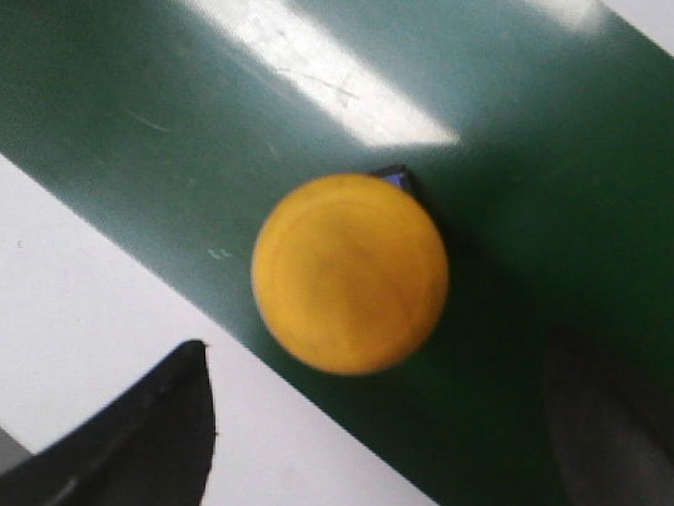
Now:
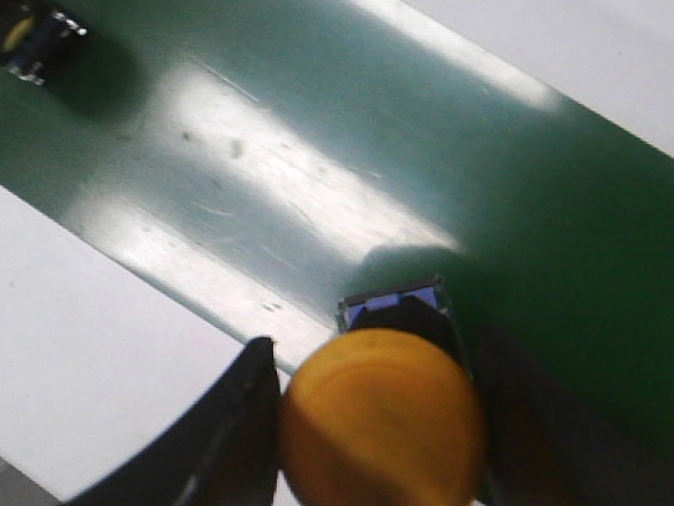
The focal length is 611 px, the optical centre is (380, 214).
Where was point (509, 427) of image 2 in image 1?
on the gripper
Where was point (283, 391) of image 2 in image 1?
on the gripper
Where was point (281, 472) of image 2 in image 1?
on the gripper
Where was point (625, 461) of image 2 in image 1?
on the gripper
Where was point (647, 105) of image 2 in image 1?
out of view
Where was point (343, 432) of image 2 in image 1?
moved
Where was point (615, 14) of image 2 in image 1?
out of view
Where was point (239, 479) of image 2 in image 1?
on the gripper
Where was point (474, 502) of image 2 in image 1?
on the gripper
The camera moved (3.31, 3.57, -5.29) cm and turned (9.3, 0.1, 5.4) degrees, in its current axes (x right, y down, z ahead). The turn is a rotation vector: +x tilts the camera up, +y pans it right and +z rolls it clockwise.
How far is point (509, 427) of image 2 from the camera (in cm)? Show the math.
Same point in image 1: it moves with the camera, so can't triangulate
Depth by eye ≈ 8.2 cm
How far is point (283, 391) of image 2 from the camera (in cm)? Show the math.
Same point in image 1: it moves with the camera, so can't triangulate
Depth by eye ≈ 9.3 cm
